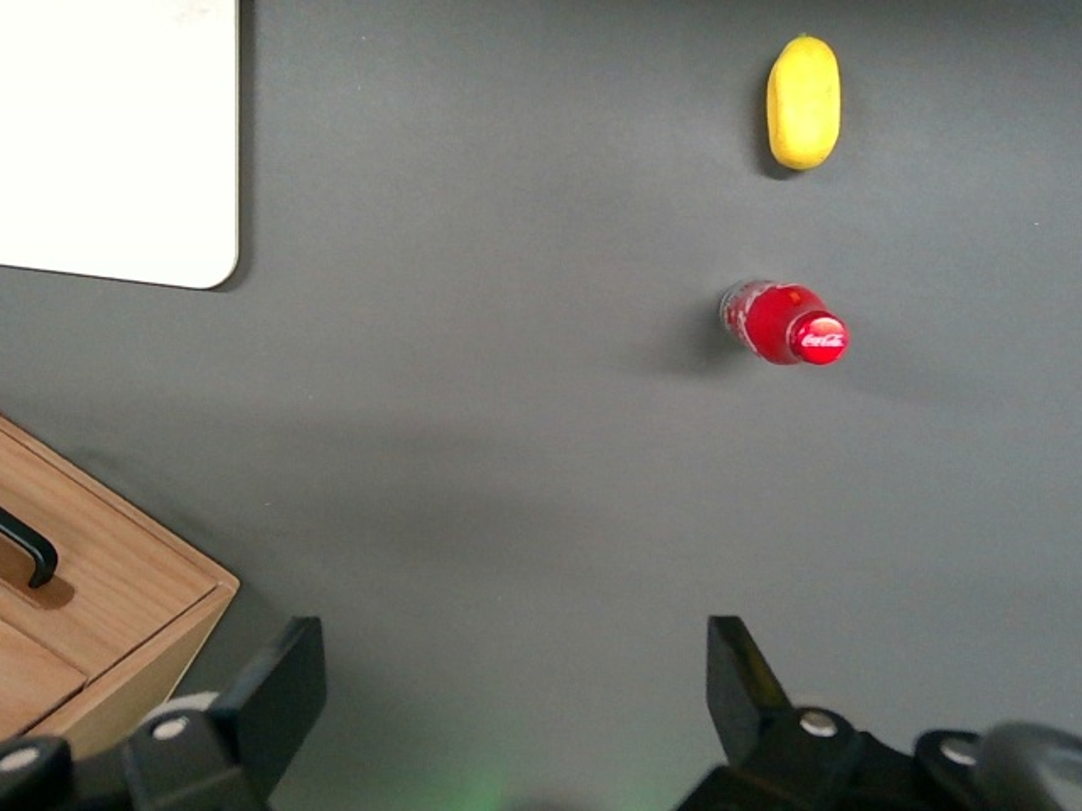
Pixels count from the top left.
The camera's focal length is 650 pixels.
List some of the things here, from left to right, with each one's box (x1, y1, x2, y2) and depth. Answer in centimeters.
white board: [0, 0, 238, 289]; 52.1 cm
wooden drawer cabinet: [0, 419, 238, 755]; 50.6 cm
red coca-cola bottle: [720, 280, 849, 365]; 36.3 cm
yellow mango: [766, 34, 840, 171]; 42.9 cm

